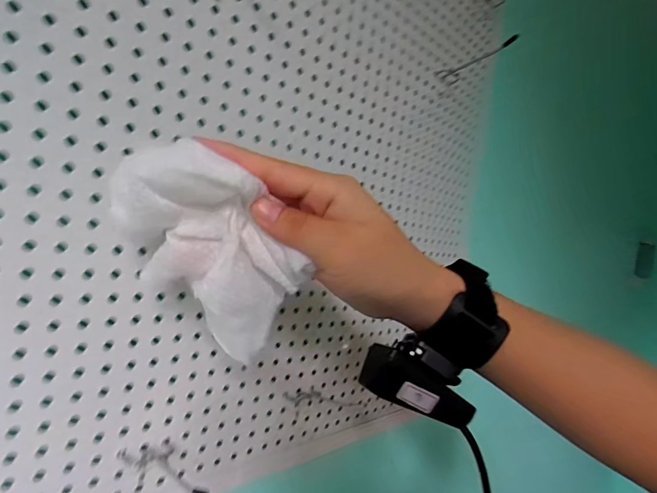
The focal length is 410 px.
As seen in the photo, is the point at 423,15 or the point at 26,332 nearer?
the point at 26,332

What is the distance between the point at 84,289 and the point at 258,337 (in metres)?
0.116

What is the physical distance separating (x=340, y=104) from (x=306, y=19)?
0.202 m

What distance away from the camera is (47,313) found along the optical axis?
0.246m

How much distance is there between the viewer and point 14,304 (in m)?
0.235

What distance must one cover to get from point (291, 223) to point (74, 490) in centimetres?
23.6

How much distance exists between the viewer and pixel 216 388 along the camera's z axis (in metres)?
0.336

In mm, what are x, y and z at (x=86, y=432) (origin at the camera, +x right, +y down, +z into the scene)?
(-160, 123, 271)

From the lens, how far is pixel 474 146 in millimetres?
553

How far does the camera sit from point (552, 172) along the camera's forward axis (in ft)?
1.952

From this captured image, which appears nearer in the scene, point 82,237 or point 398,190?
point 82,237

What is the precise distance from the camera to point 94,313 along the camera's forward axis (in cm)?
26.4

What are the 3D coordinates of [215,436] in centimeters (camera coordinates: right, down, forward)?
(-9.4, 15.9, 34.3)

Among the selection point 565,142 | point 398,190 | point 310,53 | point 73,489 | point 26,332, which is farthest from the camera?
point 565,142

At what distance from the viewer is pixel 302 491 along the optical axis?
0.651 meters

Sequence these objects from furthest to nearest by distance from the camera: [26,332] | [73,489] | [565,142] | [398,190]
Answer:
[565,142] → [398,190] → [73,489] → [26,332]

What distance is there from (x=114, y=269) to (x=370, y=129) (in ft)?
0.882

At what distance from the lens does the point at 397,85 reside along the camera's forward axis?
1.412 ft

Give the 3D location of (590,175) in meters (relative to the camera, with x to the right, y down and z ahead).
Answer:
(0.330, -0.089, 0.514)

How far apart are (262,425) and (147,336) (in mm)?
146

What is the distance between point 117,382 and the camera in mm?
280

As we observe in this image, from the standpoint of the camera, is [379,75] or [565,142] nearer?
[379,75]

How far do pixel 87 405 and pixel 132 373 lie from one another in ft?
0.103
